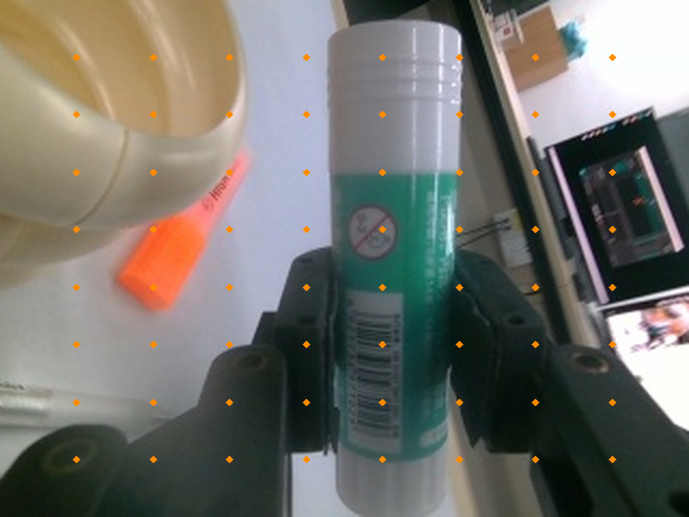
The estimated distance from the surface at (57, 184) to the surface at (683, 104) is 5.09 m.
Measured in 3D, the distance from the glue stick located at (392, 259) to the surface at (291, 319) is 0.02 m.
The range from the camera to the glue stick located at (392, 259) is 0.09 m.
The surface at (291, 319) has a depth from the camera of 0.08 m.
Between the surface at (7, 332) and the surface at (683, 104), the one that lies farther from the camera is the surface at (683, 104).
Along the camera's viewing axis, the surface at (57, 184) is 0.08 m out.
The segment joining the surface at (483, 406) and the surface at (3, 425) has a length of 0.15 m.
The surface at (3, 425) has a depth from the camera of 0.14 m.
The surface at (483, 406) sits 0.08 m from the camera.
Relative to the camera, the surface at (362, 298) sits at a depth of 0.09 m.
